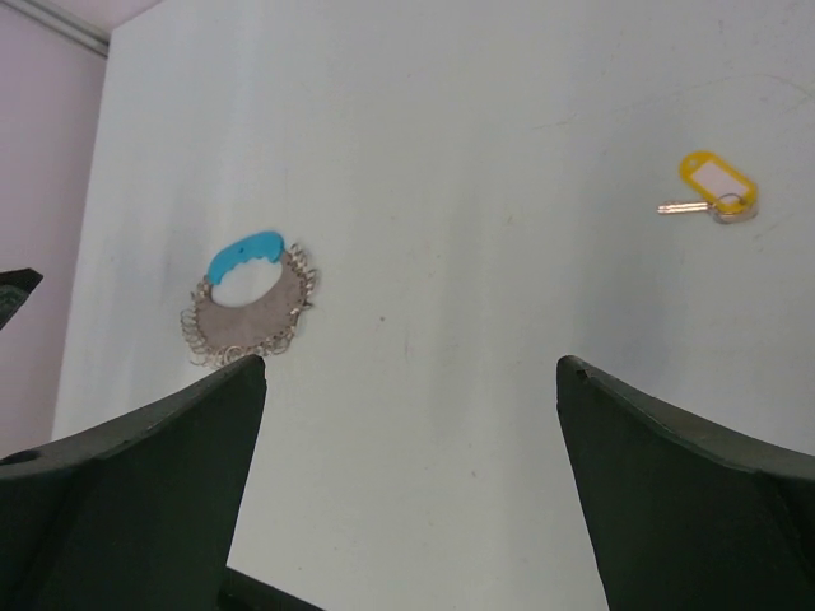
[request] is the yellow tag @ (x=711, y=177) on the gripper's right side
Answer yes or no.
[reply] yes
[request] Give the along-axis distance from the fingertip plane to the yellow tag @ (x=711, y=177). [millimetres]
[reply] 173 millimetres along the approach axis.
